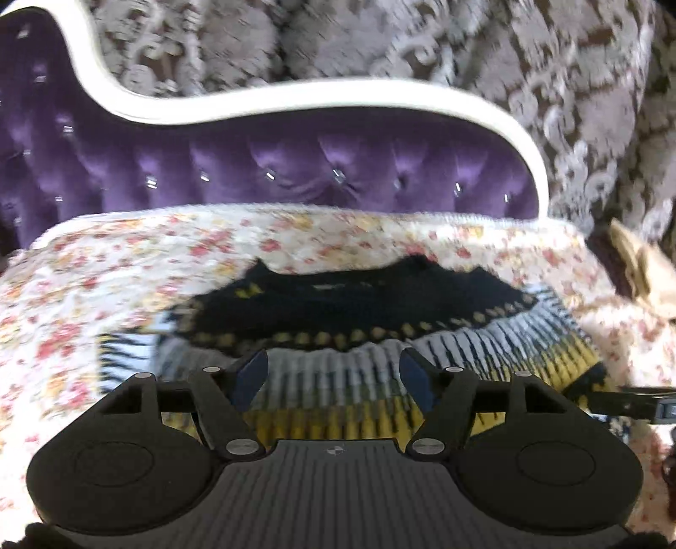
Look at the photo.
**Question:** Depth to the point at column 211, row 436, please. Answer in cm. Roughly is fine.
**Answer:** 6cm

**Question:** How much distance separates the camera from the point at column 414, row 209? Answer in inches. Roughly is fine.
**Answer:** 16in

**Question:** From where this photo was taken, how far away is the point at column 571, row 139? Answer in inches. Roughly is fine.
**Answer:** 14in

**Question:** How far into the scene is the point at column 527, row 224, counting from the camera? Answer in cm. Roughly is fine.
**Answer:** 44cm

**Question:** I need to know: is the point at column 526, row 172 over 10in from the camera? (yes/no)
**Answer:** Yes

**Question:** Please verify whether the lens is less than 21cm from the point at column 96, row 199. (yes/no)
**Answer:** No

